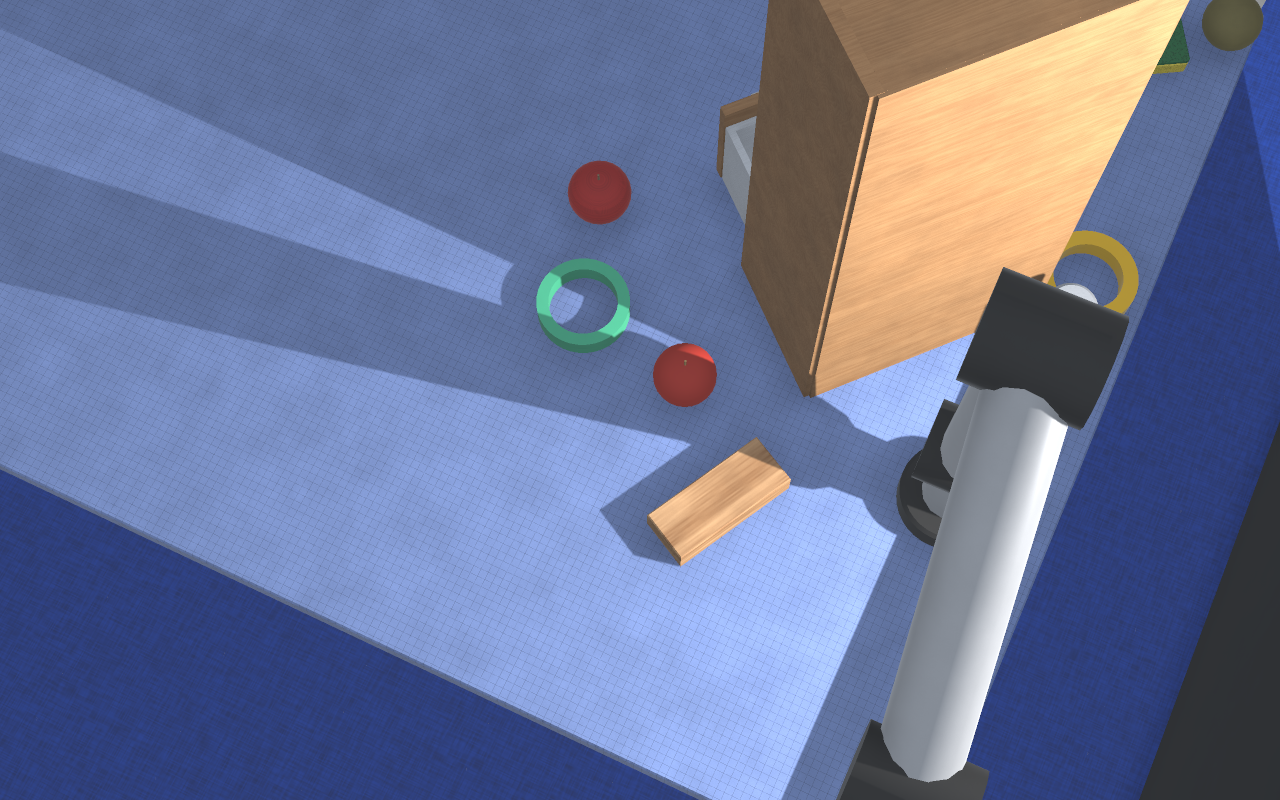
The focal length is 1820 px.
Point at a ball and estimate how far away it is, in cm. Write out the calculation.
Pixel: (1232, 23)
Edge pixels: (1202, 25), (1262, 25)
Apparent size = 1262 - 1202 = 60 px
Physical size ≈ 6.5 cm
Distance = focal length * physical size / apparent size = 1820 * 6.5 / 60 = 197.2 cm
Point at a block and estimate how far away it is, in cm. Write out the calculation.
Pixel: (718, 501)
Edge pixels: (662, 542), (775, 460)
Apparent size = sqrt((775 - 662)^2 + (542 - 460)^2) = 140 px
Physical size ≈ 14.8 cm
Distance = focal length * physical size / apparent size = 1820 * 14.8 / 140 = 192.4 cm
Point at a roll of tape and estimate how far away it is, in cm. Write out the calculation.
Pixel: (574, 273)
Edge pixels: (537, 306), (629, 306)
Apparent size = 629 - 537 = 92 px
Physical size ≈ 10.0 cm
Distance = focal length * physical size / apparent size = 1820 * 10.0 / 92 = 197.8 cm
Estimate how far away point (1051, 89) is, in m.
1.468
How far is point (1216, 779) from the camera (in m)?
2.257
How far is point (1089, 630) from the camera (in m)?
2.764
